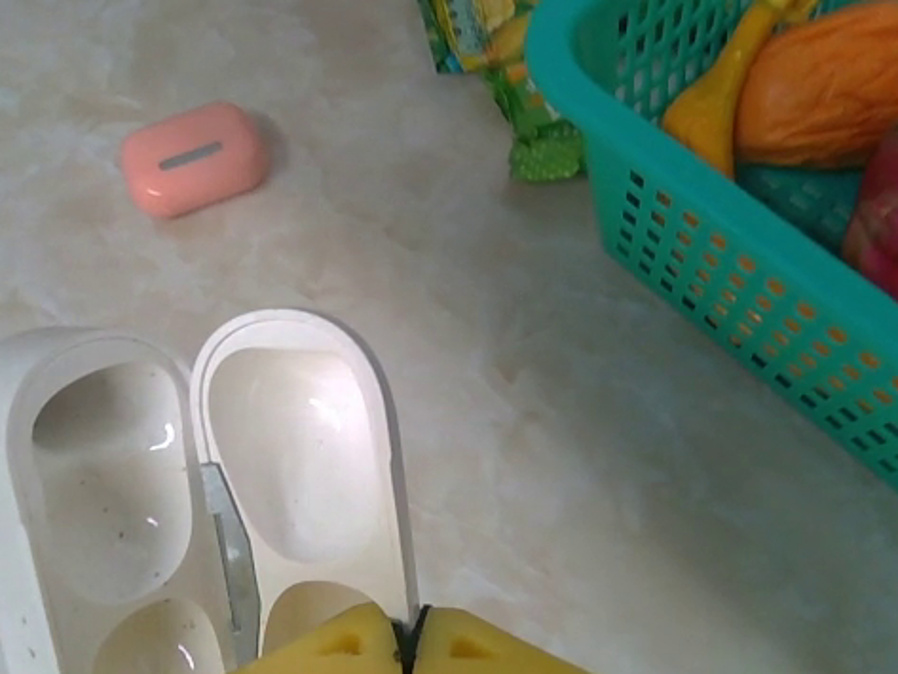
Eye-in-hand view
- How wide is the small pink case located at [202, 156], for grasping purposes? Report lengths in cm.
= 5.8
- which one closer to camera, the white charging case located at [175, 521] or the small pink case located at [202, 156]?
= white charging case
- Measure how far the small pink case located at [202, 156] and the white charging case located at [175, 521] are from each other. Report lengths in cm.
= 25.2
